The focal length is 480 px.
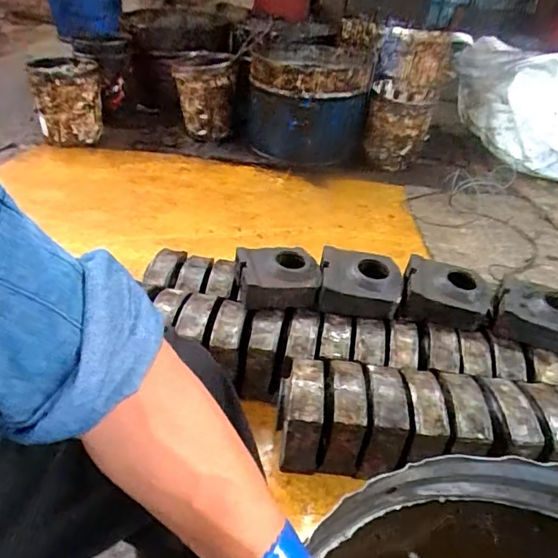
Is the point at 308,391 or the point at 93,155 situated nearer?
the point at 308,391

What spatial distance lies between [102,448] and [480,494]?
17.93 inches

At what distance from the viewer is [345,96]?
2.134 meters

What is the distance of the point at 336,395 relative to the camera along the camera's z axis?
3.080 ft

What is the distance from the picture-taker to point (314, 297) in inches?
44.03

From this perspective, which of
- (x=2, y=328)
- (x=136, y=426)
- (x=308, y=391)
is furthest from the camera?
(x=308, y=391)

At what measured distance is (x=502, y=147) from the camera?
2.571m

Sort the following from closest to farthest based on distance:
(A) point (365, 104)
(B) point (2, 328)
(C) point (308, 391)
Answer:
(B) point (2, 328)
(C) point (308, 391)
(A) point (365, 104)

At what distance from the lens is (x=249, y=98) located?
8.617ft

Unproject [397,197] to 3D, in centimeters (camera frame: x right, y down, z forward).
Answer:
(52.6, -36.1, 214.9)

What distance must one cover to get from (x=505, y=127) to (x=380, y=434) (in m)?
2.179

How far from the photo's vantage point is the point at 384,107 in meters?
2.207

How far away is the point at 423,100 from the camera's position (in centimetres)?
248.5

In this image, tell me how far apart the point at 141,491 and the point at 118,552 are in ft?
1.897

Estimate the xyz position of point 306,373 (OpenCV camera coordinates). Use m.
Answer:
(0.055, 0.188, 0.956)

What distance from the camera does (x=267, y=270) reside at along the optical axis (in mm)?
1133

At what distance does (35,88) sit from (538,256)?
240.2cm

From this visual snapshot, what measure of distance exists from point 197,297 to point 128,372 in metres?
0.876

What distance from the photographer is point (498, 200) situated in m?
2.173

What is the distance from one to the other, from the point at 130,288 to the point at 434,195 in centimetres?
202.0

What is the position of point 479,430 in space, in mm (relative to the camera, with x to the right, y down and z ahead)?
(364, 274, 876)

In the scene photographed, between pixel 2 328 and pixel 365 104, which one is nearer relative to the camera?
pixel 2 328

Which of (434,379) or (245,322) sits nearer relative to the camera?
(434,379)
